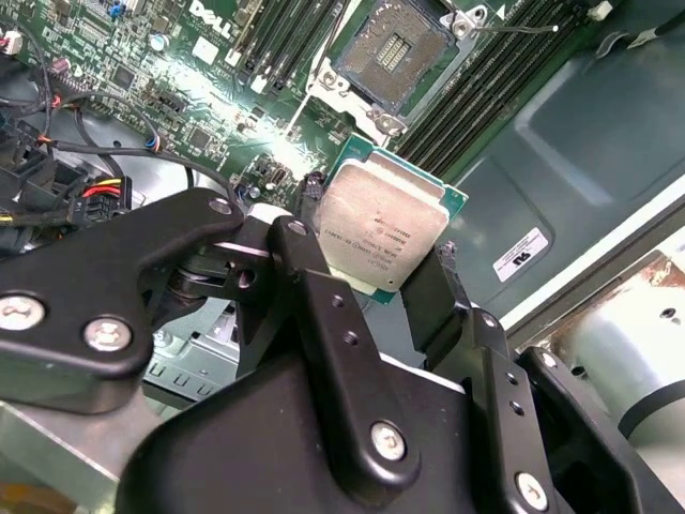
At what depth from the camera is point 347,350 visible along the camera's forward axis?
0.077 meters

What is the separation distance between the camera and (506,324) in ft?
0.618

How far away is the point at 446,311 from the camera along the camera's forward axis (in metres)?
0.131

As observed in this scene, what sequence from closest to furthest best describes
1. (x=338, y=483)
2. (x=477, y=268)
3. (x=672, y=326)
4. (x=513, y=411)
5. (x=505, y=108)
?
(x=338, y=483) < (x=513, y=411) < (x=477, y=268) < (x=505, y=108) < (x=672, y=326)

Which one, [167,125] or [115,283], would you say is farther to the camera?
[167,125]

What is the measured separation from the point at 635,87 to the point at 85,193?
309mm

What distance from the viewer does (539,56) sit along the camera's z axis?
0.261 meters

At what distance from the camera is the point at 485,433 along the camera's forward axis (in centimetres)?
7.9

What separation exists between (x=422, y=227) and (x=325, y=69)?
16.2 centimetres

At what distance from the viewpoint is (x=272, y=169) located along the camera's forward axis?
0.306 metres

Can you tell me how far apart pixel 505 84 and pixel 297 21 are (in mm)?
136

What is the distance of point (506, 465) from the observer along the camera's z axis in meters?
0.071

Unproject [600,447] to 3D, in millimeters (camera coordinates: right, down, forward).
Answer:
(57, 43, 92)

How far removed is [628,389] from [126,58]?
453 millimetres

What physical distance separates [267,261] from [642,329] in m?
0.390

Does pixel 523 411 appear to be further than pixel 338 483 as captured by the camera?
Yes

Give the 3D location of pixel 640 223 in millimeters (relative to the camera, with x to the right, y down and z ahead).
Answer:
(114, -12, 159)

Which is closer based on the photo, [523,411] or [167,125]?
[523,411]

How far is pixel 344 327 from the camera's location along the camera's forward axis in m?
0.083

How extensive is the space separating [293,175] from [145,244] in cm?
23.3

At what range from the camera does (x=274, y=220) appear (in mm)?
120

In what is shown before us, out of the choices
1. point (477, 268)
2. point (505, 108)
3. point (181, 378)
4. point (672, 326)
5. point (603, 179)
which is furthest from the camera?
point (672, 326)

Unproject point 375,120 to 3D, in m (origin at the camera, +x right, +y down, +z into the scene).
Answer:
(0.023, -0.088, 0.280)
